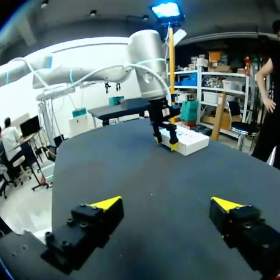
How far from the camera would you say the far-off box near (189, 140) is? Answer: I'd estimate 451 mm.
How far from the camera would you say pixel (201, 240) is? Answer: I'd estimate 157 mm.
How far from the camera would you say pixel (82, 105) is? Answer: I'd estimate 2870 mm.
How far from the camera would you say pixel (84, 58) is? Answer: I'd estimate 2518 mm.
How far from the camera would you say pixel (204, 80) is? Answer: I'd estimate 2368 mm.
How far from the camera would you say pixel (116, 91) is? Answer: I'd estimate 3205 mm.
